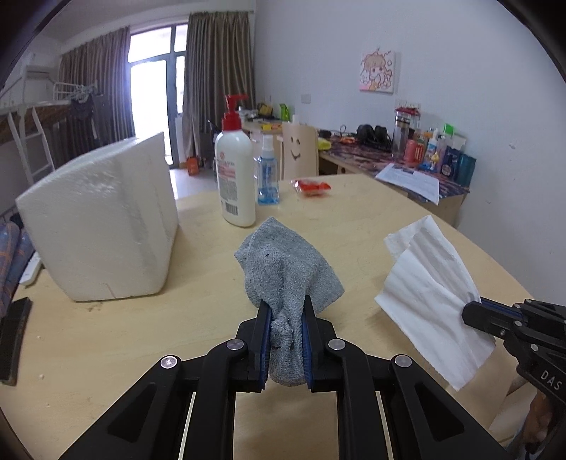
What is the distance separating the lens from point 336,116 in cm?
143.7

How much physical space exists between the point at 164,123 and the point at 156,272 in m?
3.603

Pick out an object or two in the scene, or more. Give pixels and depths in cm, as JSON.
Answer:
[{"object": "grey sock", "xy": [286, 268], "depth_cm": 12.8}, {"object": "white foam box", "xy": [103, 219], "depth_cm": 14.7}, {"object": "wooden tabletop", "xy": [353, 219], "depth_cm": 36.9}]

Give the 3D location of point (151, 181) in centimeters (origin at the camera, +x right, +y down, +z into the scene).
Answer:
(-15.1, -7.4, 20.6)

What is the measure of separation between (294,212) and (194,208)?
0.630 feet

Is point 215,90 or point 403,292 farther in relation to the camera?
point 215,90

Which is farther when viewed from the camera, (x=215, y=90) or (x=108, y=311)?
(x=215, y=90)

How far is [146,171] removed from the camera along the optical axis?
0.622 feet

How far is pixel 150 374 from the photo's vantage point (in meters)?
0.058

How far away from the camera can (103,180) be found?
12.9 cm

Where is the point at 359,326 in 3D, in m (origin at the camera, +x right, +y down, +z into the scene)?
(0.075, 0.080, 0.198)

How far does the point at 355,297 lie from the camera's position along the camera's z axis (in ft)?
0.750

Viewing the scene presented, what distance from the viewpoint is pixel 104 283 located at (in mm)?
185

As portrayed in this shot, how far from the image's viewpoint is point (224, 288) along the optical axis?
234mm

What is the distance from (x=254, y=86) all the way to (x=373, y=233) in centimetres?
350.0

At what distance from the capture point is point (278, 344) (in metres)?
0.100

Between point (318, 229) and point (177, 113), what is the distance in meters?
3.548

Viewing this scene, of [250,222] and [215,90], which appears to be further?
[215,90]
